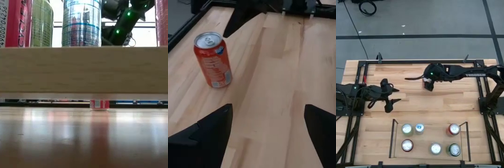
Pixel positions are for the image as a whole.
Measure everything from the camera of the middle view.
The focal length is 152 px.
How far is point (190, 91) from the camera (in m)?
0.37
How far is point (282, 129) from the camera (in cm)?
30.6
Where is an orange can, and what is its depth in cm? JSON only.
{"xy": [213, 59], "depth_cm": 29.6}
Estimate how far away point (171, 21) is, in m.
2.25
